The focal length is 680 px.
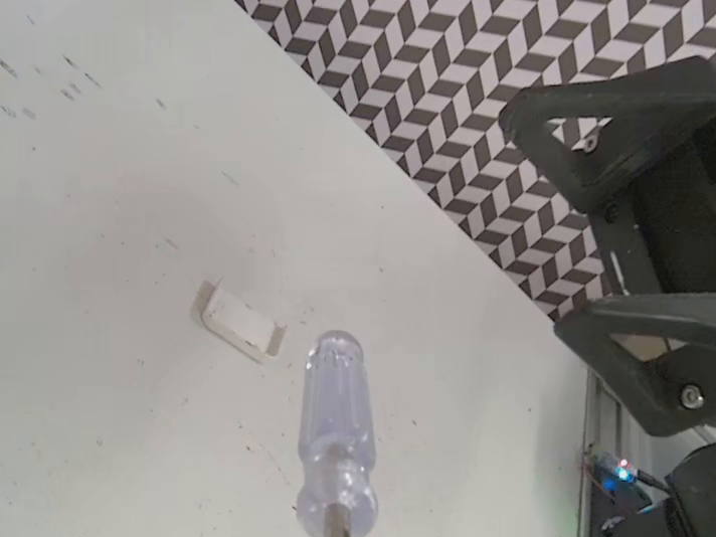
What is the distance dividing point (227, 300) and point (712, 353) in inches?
11.55

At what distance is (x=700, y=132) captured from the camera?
249mm

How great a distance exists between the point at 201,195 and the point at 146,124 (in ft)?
0.222

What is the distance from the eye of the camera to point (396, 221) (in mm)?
657

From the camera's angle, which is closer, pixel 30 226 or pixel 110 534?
pixel 110 534

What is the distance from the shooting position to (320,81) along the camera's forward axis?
0.785m

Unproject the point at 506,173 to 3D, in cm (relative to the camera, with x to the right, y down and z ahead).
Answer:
(16.4, -9.5, 76.9)

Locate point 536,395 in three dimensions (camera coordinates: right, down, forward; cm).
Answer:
(16.5, 11.3, 63.7)

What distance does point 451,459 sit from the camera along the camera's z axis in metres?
0.507

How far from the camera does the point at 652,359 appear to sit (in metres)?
0.245

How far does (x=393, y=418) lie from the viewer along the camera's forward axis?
1.606 feet

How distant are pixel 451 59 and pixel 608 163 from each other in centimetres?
51.0

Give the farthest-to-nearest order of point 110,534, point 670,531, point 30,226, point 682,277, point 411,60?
point 411,60 > point 670,531 > point 30,226 > point 110,534 > point 682,277

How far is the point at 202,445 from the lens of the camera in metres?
0.371

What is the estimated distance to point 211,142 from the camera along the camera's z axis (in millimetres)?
544

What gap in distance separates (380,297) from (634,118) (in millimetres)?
344

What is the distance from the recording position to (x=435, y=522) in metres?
0.457

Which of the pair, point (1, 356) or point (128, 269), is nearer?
point (1, 356)

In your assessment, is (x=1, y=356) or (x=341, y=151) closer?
(x=1, y=356)

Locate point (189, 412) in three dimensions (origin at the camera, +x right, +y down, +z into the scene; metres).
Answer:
(-0.096, 0.080, 0.379)

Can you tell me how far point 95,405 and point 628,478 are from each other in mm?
483

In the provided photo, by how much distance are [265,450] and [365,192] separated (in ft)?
1.020

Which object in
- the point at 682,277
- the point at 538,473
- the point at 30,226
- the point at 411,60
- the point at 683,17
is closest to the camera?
the point at 682,277
